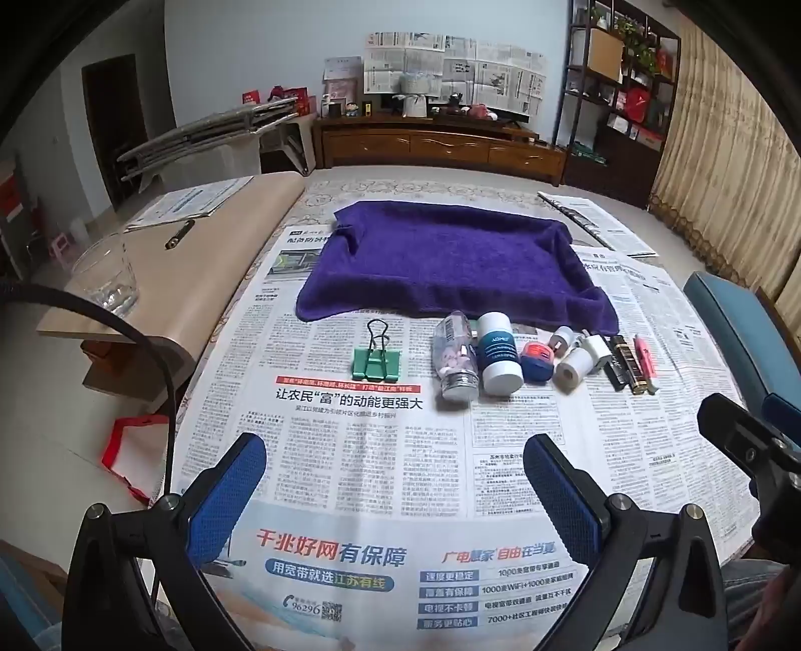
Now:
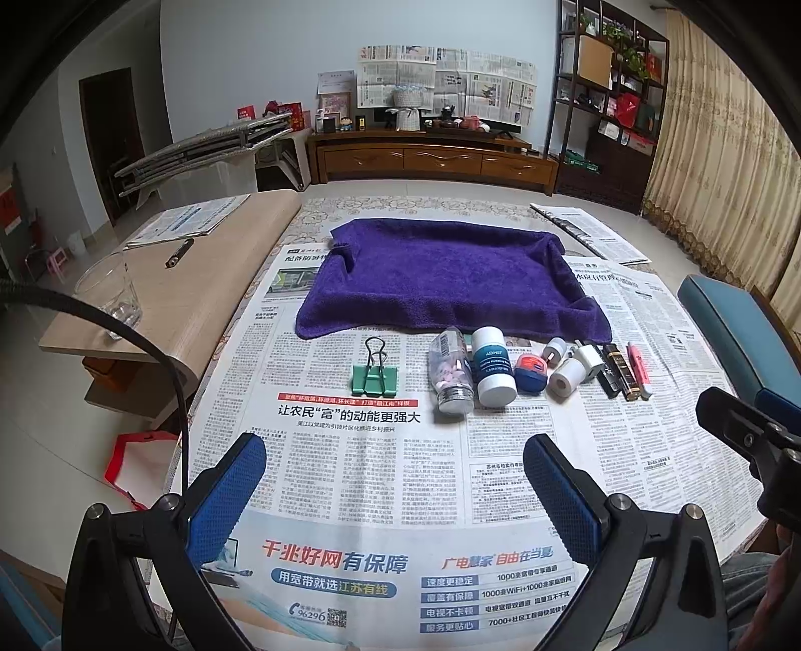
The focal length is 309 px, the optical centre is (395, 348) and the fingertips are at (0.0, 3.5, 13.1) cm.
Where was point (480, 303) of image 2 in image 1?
[487, 289]
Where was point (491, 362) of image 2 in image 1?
[497, 349]
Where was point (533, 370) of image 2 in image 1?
[540, 359]
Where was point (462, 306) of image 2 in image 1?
[468, 291]
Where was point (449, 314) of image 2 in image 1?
[455, 299]
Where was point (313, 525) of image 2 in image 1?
[310, 514]
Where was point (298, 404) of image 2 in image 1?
[296, 388]
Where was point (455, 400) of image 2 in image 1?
[459, 387]
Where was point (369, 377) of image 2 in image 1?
[370, 361]
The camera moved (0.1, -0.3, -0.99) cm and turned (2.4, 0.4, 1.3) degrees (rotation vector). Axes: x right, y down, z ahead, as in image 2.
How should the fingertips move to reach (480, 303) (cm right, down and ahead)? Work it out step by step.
Same point in image 1: (487, 289)
Lens distortion: small
Without the rotation = (487, 289) rotated by (-2.4, -0.4, -1.3) degrees = (483, 300)
Disparity in x = 483 - 480 = 3 px, too small to triangulate
Depth by eye ~ 31.8 cm
Right of the camera ~ 9.1 cm
Down from the camera ~ -4.8 cm
From the fingertips = (right, down, depth) - fingertips = (9.1, -4.8, 31.8) - (0.0, 3.5, 13.1) = (9.1, -8.3, 18.7) cm
Is that point where the fingertips would close? no
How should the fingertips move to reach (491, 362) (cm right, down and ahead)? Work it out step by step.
Same point in image 1: (497, 349)
Lens distortion: small
Without the rotation = (497, 349) rotated by (-2.4, -0.4, -1.3) degrees = (495, 360)
Disparity in x = 495 - 491 = 4 px, too small to triangulate
Depth by eye ~ 26.8 cm
Right of the camera ~ 8.7 cm
Down from the camera ~ 1.3 cm
From the fingertips = (right, down, depth) - fingertips = (8.7, 1.3, 26.8) - (0.0, 3.5, 13.1) = (8.7, -2.2, 13.7) cm
Is that point where the fingertips would close? no
